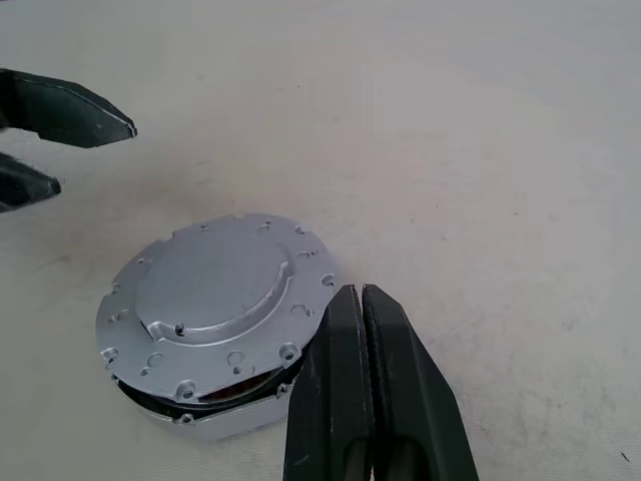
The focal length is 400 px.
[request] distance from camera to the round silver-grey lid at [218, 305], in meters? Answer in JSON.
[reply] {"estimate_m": 0.125}
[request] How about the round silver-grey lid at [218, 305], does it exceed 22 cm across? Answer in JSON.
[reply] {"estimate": false}
